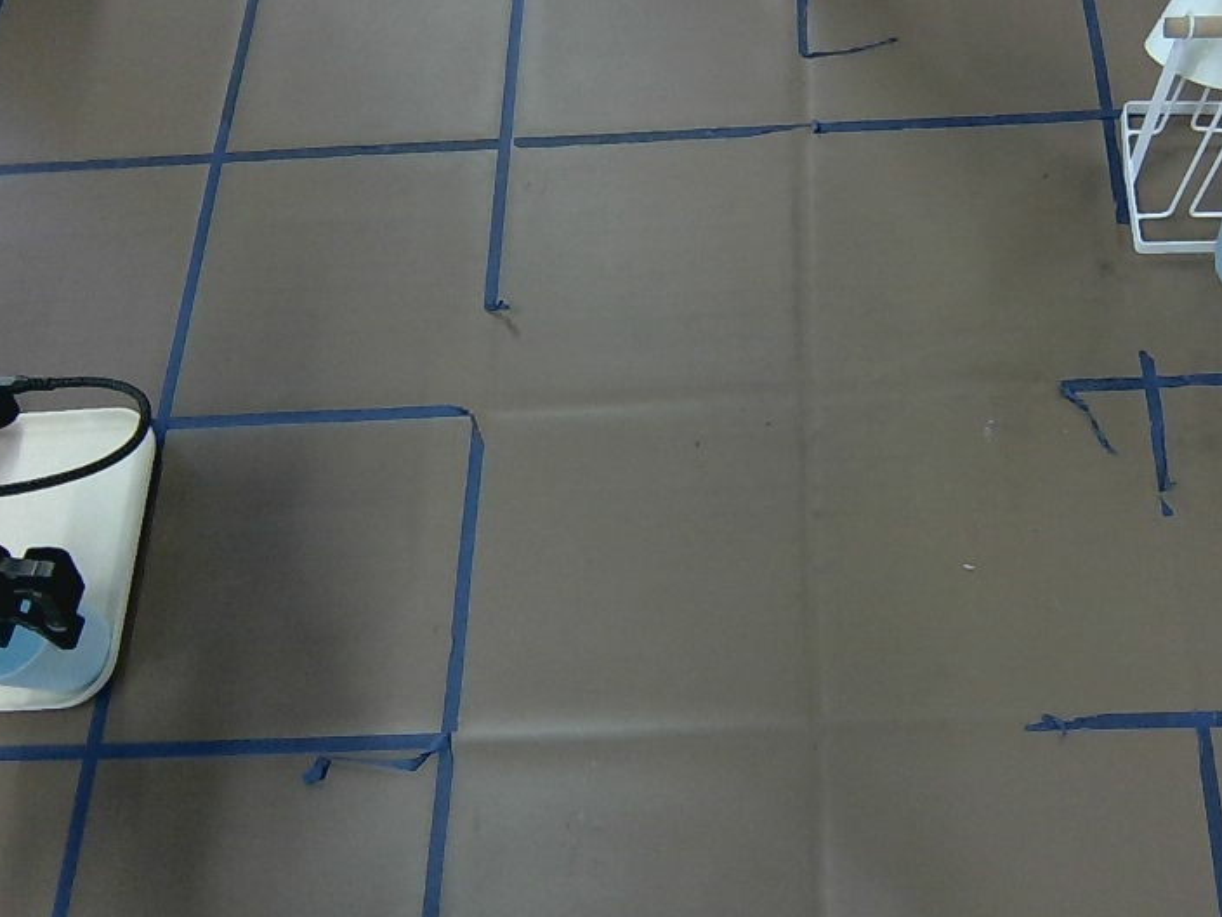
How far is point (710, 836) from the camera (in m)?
0.765
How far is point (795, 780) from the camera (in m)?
0.773
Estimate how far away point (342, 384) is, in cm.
90.9
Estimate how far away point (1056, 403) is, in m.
0.872
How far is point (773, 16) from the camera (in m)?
1.035
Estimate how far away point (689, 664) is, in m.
0.806
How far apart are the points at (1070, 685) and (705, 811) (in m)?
0.249
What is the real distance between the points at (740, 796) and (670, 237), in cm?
42.6
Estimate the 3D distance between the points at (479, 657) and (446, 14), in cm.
56.7
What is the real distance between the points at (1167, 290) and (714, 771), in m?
0.479
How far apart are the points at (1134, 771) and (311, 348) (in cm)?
66.4
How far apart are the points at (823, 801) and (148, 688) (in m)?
0.465
